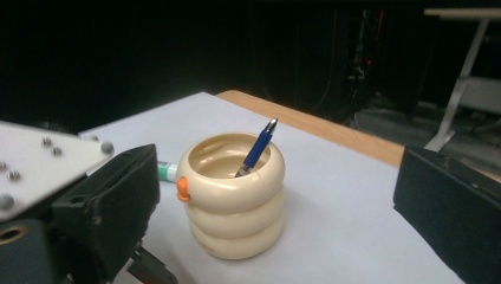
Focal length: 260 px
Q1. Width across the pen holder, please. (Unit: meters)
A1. 0.10

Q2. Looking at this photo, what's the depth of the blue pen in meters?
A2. 0.24

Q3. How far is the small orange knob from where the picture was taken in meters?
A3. 0.22

